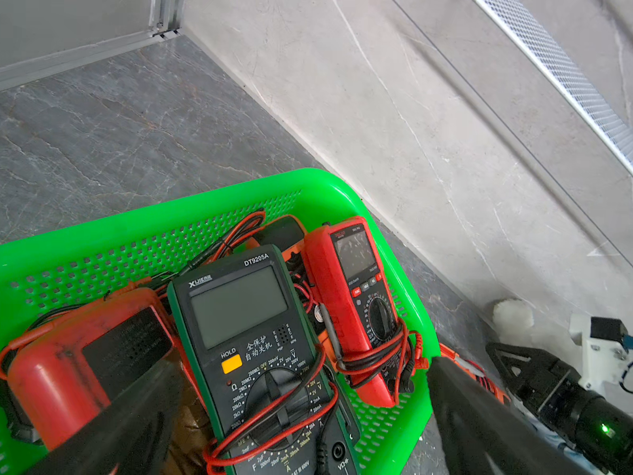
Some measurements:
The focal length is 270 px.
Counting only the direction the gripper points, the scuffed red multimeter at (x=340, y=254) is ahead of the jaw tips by 16 cm.
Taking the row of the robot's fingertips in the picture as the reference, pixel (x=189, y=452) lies below it.
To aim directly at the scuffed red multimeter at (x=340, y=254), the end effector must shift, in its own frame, down.
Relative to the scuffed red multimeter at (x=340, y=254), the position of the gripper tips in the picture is lower.
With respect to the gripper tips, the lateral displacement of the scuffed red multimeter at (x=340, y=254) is 4 cm to the right.
